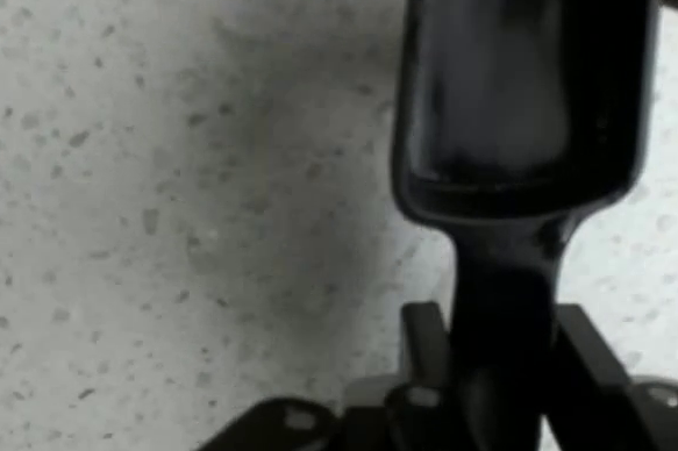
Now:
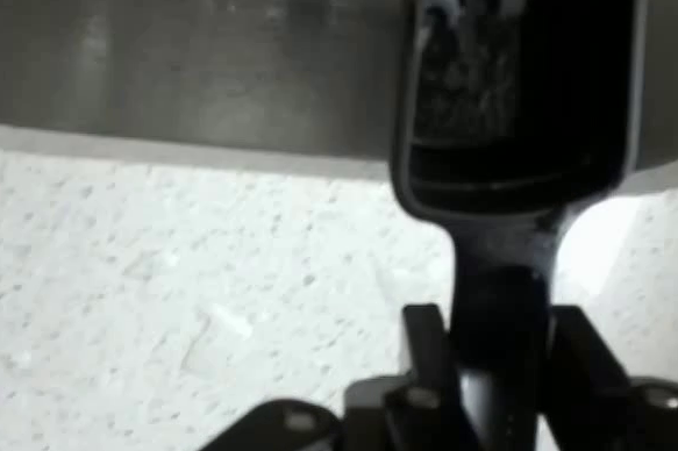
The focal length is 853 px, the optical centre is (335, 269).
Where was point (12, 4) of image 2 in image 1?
out of view
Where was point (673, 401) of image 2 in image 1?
on the gripper
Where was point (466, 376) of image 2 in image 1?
moved
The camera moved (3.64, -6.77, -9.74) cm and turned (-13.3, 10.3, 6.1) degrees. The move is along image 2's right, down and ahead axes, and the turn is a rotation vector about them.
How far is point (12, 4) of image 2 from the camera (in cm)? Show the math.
In image 1: out of view, so can't triangulate
Depth by eye ≈ 32.1 cm
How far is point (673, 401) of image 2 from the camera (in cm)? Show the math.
In image 1: it moves with the camera, so can't triangulate
Depth by eye ≈ 12.8 cm
